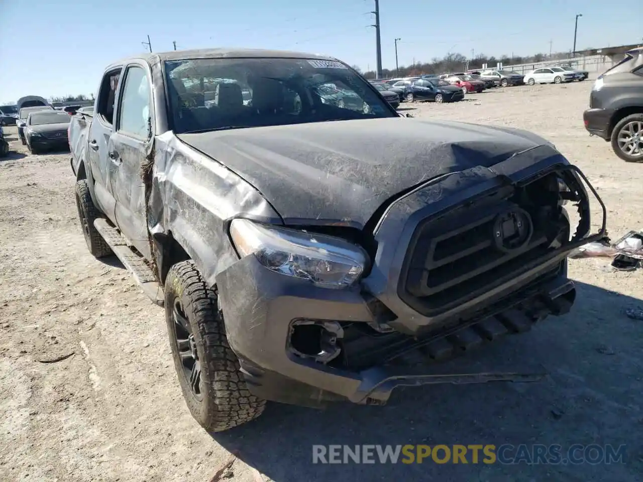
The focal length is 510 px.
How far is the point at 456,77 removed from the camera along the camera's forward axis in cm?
3844

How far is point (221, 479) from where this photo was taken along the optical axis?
237cm

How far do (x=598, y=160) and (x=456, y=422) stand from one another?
7.31m

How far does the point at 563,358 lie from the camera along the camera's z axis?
3.08 meters

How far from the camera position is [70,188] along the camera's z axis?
33.9 feet

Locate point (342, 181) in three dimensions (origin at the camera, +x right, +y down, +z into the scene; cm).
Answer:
(9, -25, 213)

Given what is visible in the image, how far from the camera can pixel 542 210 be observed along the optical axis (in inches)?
95.2

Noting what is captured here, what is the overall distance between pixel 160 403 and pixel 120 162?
69.1 inches

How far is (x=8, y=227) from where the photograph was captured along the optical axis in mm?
7262

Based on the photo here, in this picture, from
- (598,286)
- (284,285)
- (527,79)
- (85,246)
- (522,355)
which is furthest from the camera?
(527,79)

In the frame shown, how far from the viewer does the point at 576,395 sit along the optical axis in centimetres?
275

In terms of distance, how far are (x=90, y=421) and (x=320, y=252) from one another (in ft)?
6.06

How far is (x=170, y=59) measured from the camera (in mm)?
3484

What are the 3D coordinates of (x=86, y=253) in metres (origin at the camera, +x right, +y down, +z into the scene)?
(-2.67, 0.15, 5.80)

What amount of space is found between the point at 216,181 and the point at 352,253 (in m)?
0.79

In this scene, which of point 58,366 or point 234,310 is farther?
point 58,366

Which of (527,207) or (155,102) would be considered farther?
(155,102)

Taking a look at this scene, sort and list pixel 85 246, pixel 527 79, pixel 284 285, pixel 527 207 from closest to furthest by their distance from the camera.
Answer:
1. pixel 284 285
2. pixel 527 207
3. pixel 85 246
4. pixel 527 79

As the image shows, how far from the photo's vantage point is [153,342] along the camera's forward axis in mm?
3645

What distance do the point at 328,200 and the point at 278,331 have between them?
56 centimetres

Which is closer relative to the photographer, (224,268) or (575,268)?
(224,268)

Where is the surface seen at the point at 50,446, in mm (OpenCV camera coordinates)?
(-1407, 1070, 2654)

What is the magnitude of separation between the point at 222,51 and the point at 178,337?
7.04 ft
